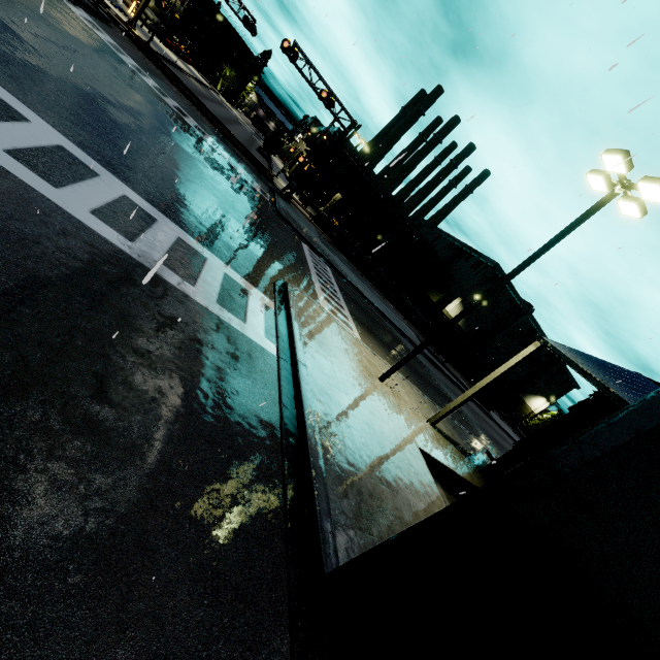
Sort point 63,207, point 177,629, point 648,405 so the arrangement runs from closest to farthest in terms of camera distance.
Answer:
point 648,405 → point 177,629 → point 63,207

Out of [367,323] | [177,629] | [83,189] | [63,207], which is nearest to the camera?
[177,629]

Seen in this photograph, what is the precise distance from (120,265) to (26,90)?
5688 millimetres

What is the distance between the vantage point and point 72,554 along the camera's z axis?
8.86 ft

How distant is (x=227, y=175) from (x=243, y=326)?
1438 centimetres

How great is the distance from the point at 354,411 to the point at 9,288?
6.90m

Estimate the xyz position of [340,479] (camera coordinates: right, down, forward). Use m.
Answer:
(0.19, 2.68, 5.93)

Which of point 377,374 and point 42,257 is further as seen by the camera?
point 377,374

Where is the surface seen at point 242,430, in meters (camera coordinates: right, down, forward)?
(-1.39, 1.60, 5.26)

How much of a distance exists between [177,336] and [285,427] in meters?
2.48

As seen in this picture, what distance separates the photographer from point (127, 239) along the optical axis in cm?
647

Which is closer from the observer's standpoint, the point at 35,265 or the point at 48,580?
the point at 48,580

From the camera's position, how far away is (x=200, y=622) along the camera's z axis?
3053 millimetres

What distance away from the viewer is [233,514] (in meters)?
4.09

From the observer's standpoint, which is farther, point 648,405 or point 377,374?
point 377,374

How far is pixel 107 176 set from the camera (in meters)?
7.64

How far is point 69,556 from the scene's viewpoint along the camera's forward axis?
268 cm

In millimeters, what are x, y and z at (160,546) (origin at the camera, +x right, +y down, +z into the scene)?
(-1662, 2116, 3232)

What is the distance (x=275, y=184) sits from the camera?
33156mm

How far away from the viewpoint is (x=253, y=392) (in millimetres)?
6184

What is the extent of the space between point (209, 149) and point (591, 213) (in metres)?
19.8

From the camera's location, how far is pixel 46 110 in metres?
7.58

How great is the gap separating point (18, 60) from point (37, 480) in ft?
36.1
